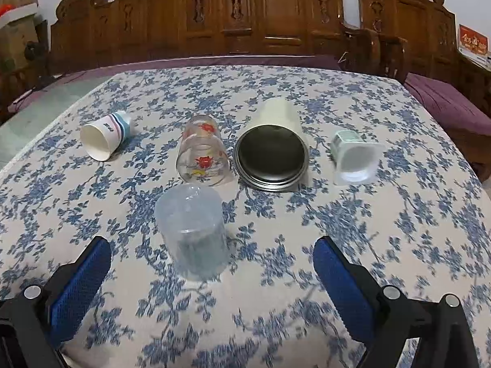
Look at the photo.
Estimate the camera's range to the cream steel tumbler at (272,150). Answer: Estimated at 31.3 cm.
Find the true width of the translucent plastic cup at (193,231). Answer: About 5.0 cm.
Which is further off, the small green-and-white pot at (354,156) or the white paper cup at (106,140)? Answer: The white paper cup is the more distant one.
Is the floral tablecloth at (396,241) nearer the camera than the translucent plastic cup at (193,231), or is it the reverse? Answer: The translucent plastic cup sits closer.
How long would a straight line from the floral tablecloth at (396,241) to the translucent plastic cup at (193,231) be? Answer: Close to 23.2 cm.
